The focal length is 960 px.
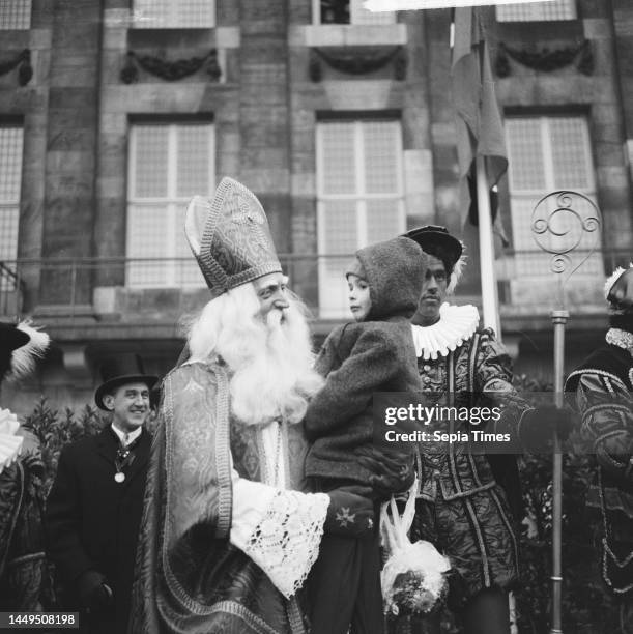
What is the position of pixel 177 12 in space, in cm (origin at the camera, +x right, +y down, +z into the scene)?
(-181, -396, 1248)

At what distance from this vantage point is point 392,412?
3201 millimetres

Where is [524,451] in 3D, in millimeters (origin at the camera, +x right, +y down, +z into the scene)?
(871, 561, 4008)

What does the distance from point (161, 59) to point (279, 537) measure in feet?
34.4

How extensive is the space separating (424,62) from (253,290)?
986cm

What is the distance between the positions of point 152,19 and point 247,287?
9.71 metres

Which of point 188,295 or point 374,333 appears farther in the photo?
point 188,295

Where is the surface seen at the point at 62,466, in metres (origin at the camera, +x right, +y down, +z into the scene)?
(-1.28, 0.76, 4.85)

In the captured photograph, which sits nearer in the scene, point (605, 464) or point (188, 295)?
point (605, 464)

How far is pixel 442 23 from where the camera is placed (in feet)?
41.9

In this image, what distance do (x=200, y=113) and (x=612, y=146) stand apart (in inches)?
211

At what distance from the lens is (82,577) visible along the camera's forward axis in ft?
14.4

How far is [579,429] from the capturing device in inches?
165

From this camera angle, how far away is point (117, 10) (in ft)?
39.6

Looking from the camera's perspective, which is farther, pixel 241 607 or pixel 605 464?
pixel 605 464

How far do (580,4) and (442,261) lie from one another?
7.88 meters

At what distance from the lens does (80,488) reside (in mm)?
4781

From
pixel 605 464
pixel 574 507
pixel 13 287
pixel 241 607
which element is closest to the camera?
pixel 241 607

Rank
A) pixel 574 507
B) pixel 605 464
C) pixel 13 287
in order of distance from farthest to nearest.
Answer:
pixel 13 287 → pixel 574 507 → pixel 605 464

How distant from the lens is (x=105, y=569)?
4594 millimetres

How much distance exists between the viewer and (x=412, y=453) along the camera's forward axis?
3350 mm

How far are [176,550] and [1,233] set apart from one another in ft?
32.7

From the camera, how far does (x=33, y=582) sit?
4.46 metres
